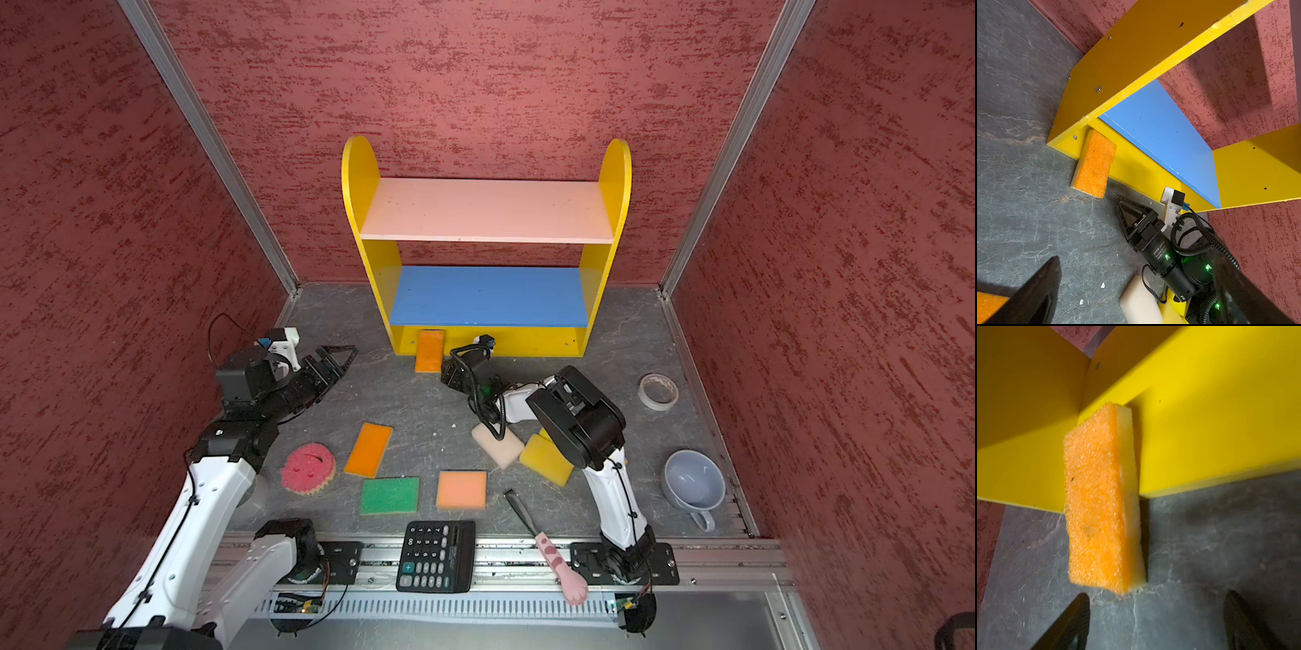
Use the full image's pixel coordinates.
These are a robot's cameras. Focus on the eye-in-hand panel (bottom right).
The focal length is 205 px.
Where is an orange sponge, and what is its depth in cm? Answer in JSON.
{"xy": [1101, 511], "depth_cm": 14.0}
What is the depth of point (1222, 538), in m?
0.11
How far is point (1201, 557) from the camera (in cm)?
11.3
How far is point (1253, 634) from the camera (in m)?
0.07
